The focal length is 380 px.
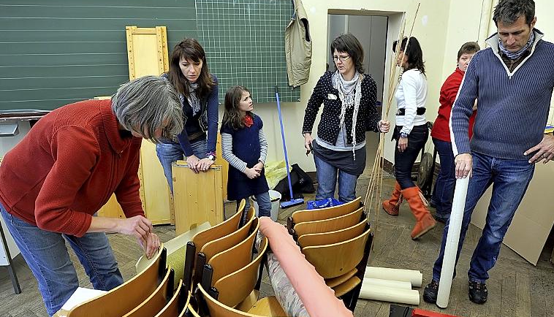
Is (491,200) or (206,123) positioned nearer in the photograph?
(491,200)

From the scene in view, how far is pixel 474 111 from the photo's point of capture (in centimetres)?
289

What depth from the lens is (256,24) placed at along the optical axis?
154 inches

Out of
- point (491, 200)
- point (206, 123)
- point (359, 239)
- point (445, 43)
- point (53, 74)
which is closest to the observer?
point (359, 239)

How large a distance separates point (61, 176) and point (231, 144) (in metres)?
1.65

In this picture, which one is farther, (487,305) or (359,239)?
(487,305)

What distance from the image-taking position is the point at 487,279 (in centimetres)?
243

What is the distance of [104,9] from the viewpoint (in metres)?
3.56

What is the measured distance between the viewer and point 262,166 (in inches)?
115

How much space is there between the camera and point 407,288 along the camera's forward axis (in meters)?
2.44

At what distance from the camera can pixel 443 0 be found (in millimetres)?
4399

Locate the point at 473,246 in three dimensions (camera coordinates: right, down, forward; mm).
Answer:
(1583, 712, 3116)

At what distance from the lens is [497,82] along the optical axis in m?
2.05

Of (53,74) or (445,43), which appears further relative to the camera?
(445,43)

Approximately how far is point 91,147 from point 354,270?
1345mm

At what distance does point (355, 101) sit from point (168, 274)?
1.77 m

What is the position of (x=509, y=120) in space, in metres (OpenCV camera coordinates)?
(1.22, -0.20, 2.05)

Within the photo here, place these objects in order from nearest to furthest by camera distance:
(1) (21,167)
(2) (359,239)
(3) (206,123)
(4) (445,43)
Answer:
(1) (21,167)
(2) (359,239)
(3) (206,123)
(4) (445,43)

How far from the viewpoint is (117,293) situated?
1.18m

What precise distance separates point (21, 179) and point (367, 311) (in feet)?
6.43

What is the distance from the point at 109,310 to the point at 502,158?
205cm

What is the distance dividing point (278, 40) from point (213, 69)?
732 mm

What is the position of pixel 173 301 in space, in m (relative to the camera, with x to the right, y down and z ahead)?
(-0.33, 0.46, 1.23)
